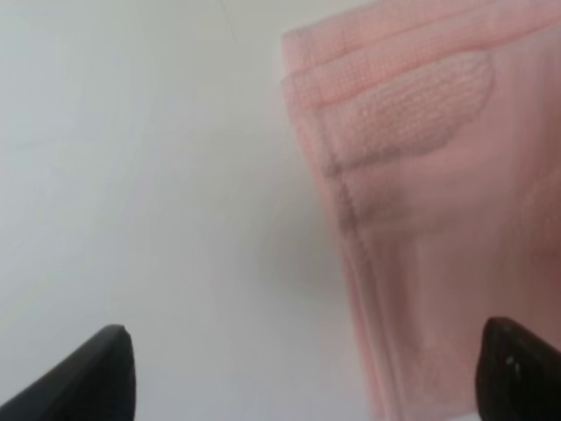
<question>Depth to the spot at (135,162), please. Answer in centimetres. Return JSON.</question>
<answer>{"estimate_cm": 15.4}</answer>
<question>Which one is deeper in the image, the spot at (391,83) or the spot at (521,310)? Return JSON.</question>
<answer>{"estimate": "spot at (521,310)"}</answer>
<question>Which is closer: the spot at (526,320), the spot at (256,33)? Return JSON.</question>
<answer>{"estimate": "spot at (256,33)"}</answer>
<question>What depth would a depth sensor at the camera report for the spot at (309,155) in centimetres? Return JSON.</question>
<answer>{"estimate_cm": 15.4}</answer>
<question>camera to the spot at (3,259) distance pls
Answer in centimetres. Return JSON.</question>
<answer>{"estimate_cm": 16.2}</answer>
